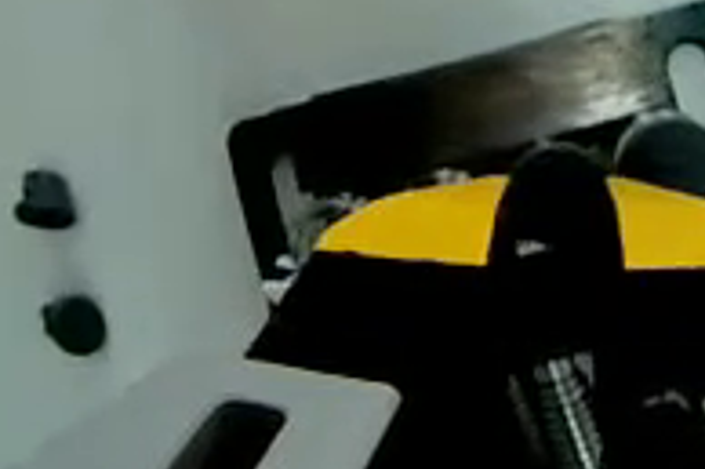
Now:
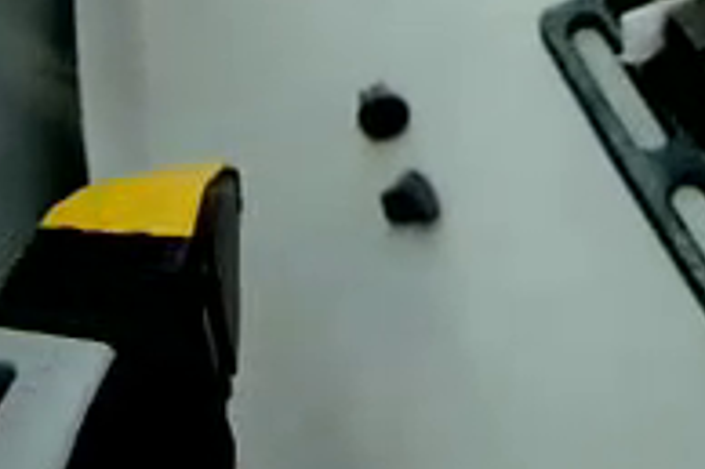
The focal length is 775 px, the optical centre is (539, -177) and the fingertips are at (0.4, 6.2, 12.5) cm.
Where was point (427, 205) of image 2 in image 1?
[93, 335]
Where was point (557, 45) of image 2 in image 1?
[244, 163]
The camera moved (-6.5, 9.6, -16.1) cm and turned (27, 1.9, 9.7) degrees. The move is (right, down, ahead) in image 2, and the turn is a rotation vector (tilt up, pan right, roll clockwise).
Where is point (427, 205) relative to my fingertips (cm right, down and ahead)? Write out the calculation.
In image 1: (93, 335)
Lens distortion: too large to triangulate
Depth by eye ≈ 22.1 cm
Right of the camera ≈ -3.5 cm
Down from the camera ≈ 12.0 cm
From the fingertips = (right, down, depth) − fingertips = (-3.5, 12.0, 22.1) − (0.4, 6.2, 12.5) = (-3.9, 5.8, 9.6) cm
Between the fingers? no
